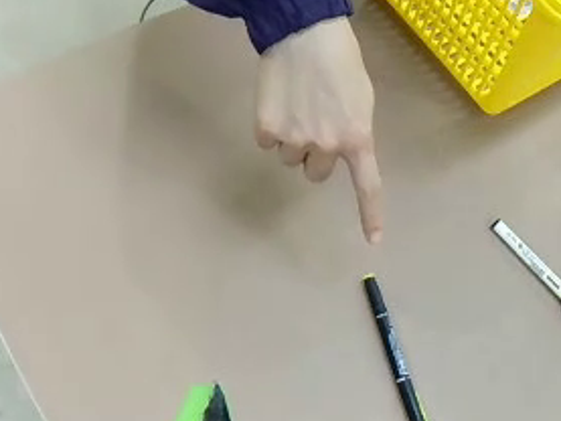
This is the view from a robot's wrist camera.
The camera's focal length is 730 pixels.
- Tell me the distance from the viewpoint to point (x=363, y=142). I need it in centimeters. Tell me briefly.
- It's 47.9 cm away.
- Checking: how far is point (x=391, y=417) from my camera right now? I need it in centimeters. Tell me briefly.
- Around 52.2 cm.
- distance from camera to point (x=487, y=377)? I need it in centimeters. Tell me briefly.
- Around 54.6 cm.
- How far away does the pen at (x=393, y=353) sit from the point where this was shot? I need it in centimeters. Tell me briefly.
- Somewhere near 53.6 cm.
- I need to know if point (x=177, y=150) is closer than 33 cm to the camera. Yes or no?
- No.
